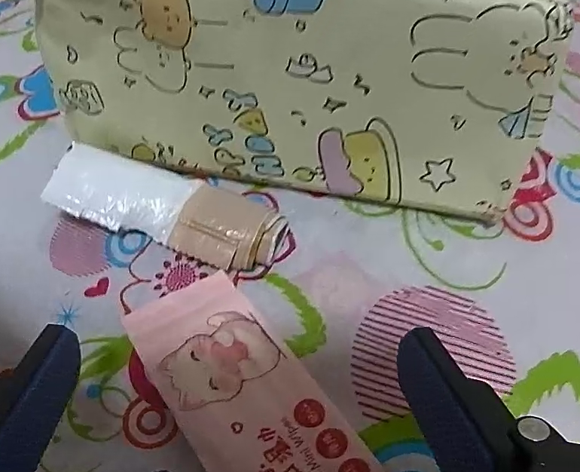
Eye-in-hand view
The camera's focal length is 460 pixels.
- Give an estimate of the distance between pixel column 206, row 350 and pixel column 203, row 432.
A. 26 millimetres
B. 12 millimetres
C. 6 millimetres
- A. 26 millimetres
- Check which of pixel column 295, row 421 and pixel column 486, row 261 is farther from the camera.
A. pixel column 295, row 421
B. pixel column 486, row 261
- B. pixel column 486, row 261
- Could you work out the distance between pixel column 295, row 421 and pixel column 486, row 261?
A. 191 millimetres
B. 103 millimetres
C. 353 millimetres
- B. 103 millimetres
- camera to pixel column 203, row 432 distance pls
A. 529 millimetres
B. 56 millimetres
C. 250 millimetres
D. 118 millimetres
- D. 118 millimetres
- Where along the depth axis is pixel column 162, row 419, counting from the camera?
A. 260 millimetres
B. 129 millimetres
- B. 129 millimetres
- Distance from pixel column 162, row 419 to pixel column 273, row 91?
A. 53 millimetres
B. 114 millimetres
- B. 114 millimetres
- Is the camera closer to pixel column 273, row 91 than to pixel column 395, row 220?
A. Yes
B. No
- A. Yes
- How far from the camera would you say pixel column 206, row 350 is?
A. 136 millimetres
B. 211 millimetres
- A. 136 millimetres
